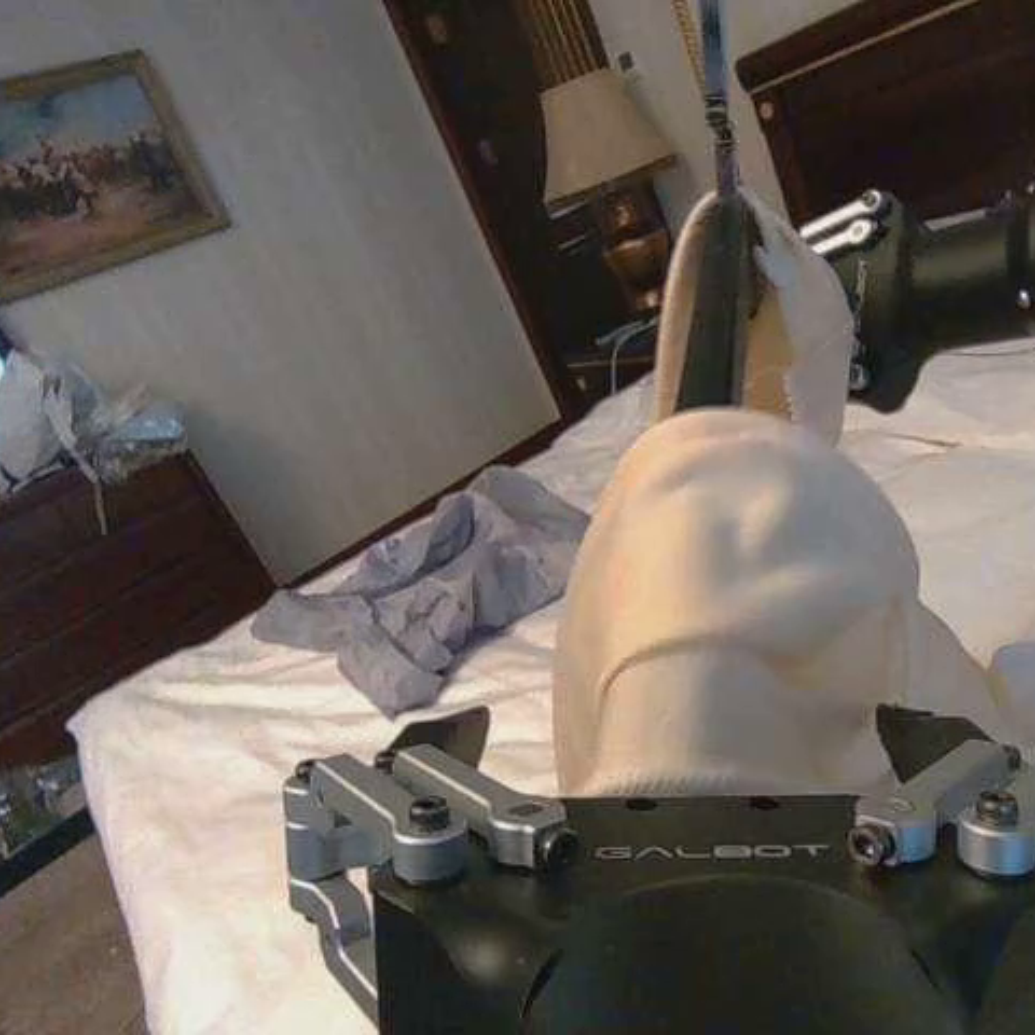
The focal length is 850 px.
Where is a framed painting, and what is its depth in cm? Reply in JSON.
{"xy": [78, 177], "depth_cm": 286.1}
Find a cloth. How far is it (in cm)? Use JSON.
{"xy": [451, 581], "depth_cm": 109.6}
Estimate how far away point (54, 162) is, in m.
2.819
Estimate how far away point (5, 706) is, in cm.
247.5
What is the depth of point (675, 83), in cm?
255.2
